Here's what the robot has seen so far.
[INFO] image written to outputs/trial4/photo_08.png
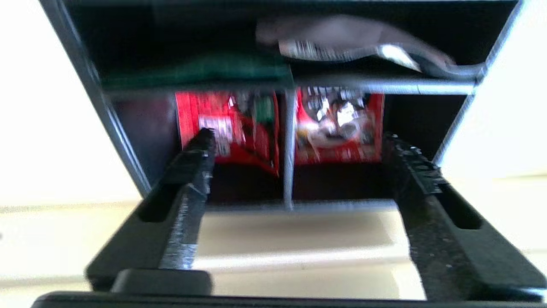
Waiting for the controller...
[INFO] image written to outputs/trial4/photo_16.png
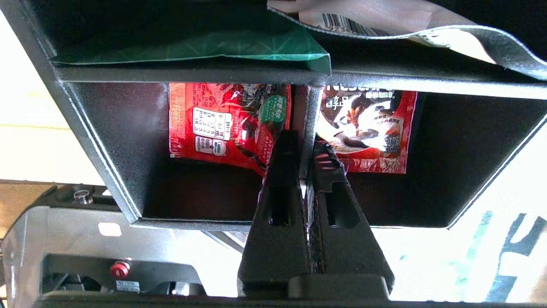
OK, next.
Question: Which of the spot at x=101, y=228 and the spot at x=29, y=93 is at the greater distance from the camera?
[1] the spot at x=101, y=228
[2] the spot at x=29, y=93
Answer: [1]

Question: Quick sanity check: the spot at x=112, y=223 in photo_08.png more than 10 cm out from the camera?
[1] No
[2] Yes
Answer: [2]

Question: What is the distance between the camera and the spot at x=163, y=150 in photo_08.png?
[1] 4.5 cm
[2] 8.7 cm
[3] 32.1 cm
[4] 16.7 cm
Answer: [4]

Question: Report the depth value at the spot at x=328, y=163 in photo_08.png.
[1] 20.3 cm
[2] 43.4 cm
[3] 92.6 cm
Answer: [1]

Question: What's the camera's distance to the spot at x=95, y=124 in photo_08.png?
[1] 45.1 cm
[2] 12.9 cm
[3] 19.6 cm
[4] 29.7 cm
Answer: [3]

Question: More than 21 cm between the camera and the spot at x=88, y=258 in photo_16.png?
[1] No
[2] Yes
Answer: [2]

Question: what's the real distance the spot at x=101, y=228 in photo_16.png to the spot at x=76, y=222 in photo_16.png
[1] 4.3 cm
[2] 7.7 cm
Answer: [1]

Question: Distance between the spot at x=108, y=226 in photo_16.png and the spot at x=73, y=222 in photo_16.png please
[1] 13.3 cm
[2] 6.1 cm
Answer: [2]

